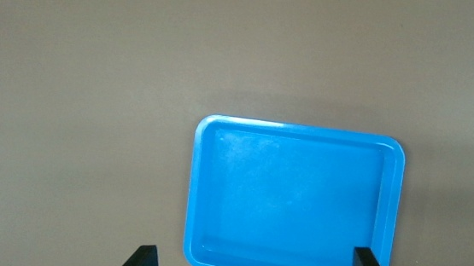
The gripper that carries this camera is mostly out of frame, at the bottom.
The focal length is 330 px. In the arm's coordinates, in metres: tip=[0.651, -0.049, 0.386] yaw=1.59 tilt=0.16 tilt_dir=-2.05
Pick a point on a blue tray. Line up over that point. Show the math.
Blue tray: pixel (290, 205)
Where the gripper would land: (303, 174)
Error right in the image ≈ -0.023 m
Error up in the image ≈ -0.051 m
Image right, in the arm's axes = (cos(yaw), sin(yaw)) = (cos(1.59), sin(1.59)) = (-0.019, 1.000)
Image up, in the arm's axes = (-sin(yaw), cos(yaw)) = (-1.000, -0.019)
Move = error right · image right + error up · image up = -0.023 · (-0.019, 1.000) + (-0.051) · (-1.000, -0.019) = (0.051, -0.022) m
New position = tip + move = (0.651, -0.049) + (0.051, -0.022) = (0.702, -0.071) m
Length of the move = √(0.051² + (-0.022)²) = 0.056 m
Lined up to begin with (within 0.02 m)? 0.056 ≥ 0.02, so no
